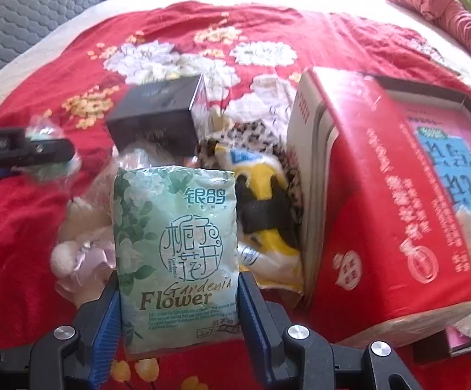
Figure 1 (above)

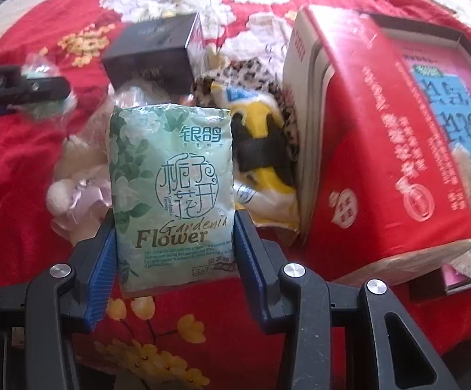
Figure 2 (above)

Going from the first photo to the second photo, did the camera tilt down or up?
down
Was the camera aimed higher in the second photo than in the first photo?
no
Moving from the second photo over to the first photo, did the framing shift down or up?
up
